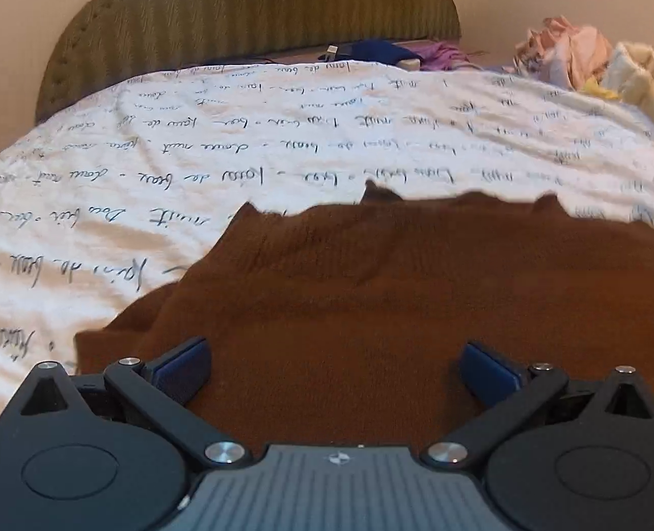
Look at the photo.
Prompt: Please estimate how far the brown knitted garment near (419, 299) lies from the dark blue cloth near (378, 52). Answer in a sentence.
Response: Taking depth into account, the brown knitted garment near (419, 299) and the dark blue cloth near (378, 52) are 0.955 m apart.

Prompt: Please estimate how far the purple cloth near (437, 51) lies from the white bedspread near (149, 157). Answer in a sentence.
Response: Taking depth into account, the purple cloth near (437, 51) and the white bedspread near (149, 157) are 0.926 m apart.

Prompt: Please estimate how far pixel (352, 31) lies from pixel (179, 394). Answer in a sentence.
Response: Taking depth into account, pixel (352, 31) and pixel (179, 394) are 1.522 m apart.

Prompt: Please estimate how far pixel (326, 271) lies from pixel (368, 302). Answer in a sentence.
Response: Taking depth into account, pixel (326, 271) and pixel (368, 302) are 0.030 m apart.

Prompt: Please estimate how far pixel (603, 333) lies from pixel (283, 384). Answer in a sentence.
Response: Taking depth into account, pixel (603, 333) and pixel (283, 384) are 0.169 m apart.

